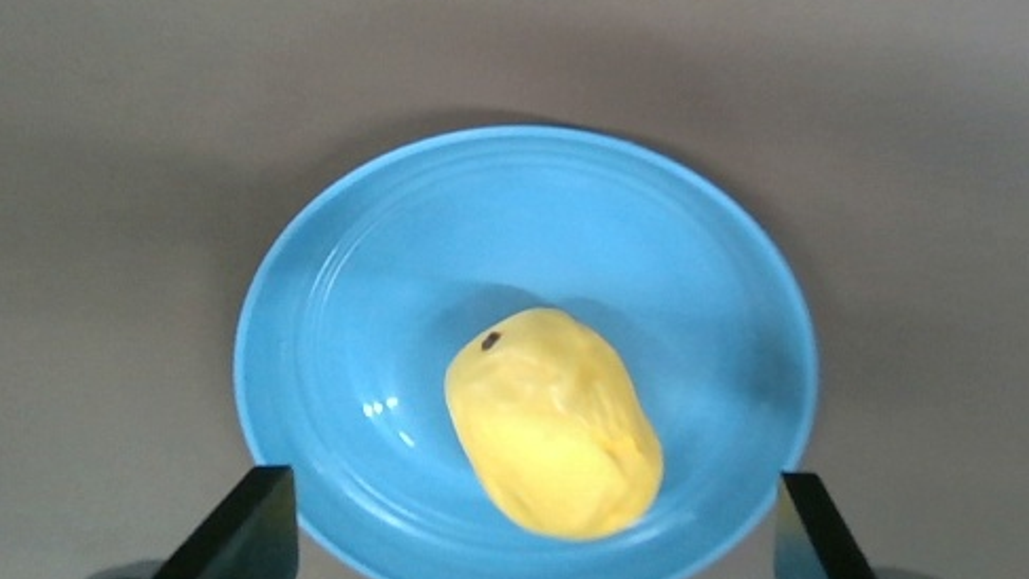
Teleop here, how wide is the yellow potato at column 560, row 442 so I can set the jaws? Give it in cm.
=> 5.8 centimetres.
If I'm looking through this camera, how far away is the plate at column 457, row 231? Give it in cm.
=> 27.9 centimetres.
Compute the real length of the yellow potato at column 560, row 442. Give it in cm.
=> 8.2 centimetres.
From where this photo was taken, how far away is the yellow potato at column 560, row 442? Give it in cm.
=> 25.6 centimetres.
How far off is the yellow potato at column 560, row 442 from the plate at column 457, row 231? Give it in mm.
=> 78 millimetres.
